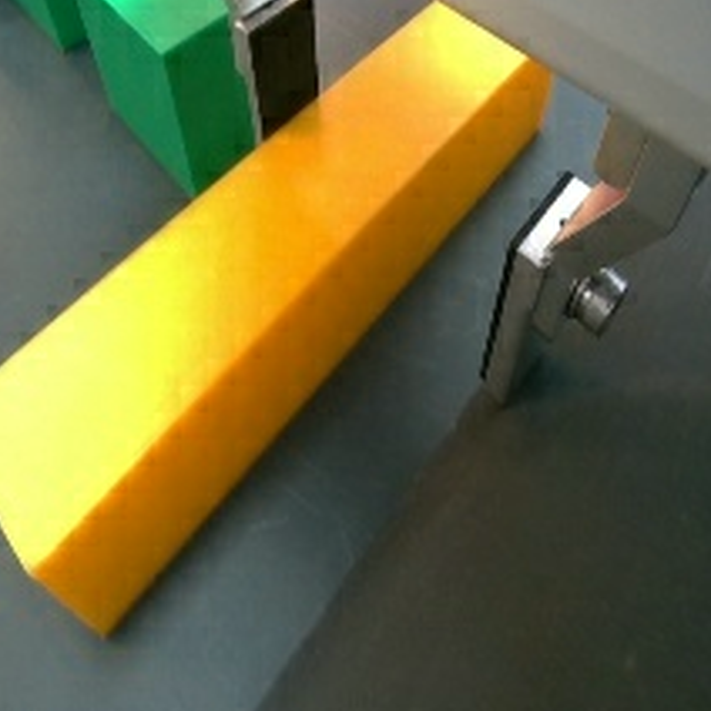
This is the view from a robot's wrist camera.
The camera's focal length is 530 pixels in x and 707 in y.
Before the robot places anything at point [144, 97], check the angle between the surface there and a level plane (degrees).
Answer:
about 90 degrees
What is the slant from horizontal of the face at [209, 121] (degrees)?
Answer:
about 88 degrees
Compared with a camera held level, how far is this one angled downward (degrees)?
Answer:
about 56 degrees
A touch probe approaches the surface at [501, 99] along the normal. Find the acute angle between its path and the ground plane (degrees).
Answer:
about 4 degrees
